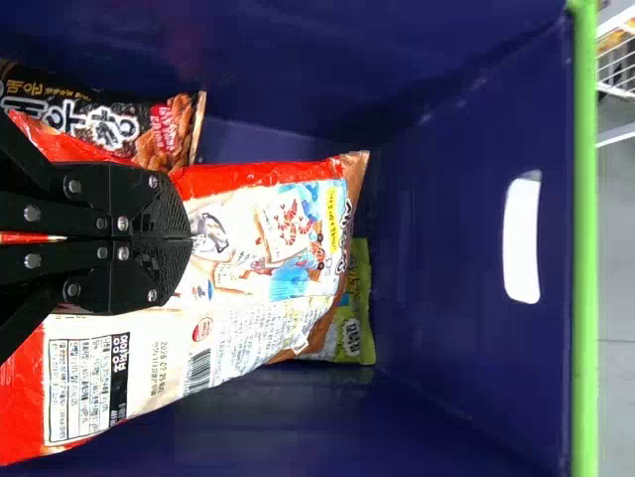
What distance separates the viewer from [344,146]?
12.97 inches

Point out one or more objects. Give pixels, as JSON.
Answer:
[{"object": "dark snack bag", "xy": [109, 120]}, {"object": "large red-and-white snack bag", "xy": [267, 238]}]
